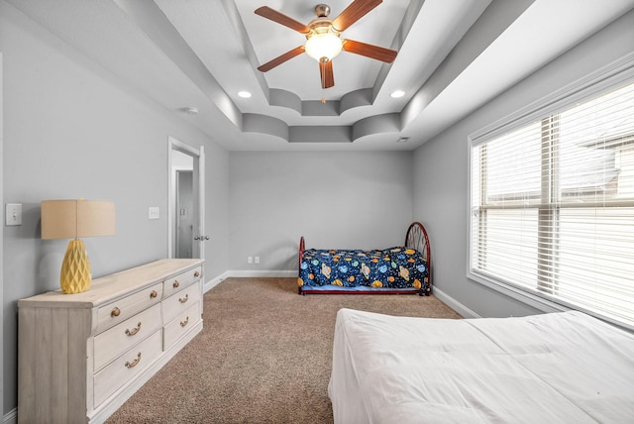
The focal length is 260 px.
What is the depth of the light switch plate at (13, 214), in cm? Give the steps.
Edge pixels: (13, 203), (13, 226)
True size: about 12.9 cm
Size in the image = 226 - 203 = 23 px
Depth = focal length * true size / size in the image = 260 * 12.9 / 23 = 145.8 cm
